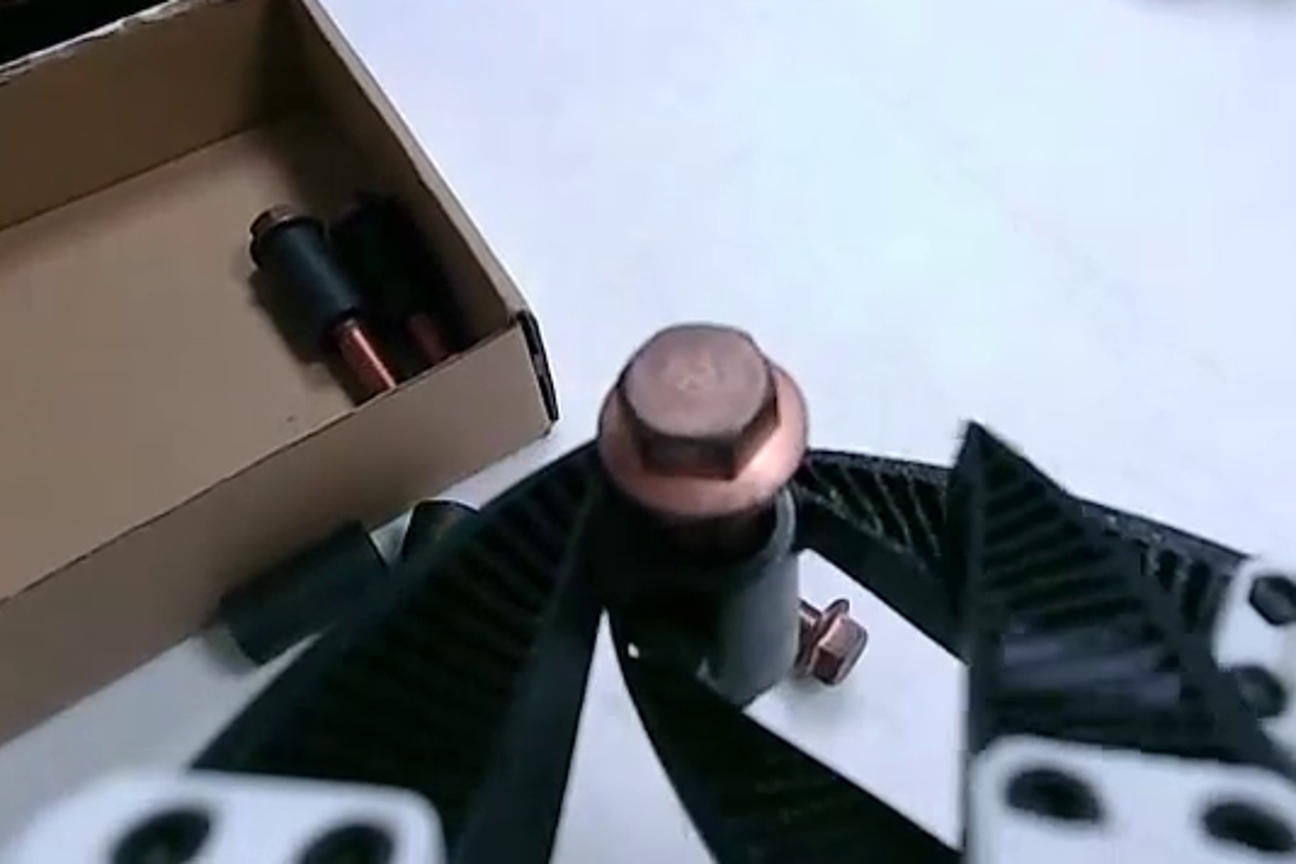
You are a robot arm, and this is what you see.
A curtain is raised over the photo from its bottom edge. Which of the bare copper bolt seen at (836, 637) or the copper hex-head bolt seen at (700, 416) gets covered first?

the bare copper bolt

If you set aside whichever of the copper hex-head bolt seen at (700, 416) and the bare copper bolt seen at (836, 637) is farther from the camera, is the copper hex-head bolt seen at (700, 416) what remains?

yes

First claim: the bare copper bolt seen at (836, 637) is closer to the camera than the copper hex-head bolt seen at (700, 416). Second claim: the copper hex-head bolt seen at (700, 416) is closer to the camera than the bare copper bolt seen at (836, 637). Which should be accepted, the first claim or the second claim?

the second claim

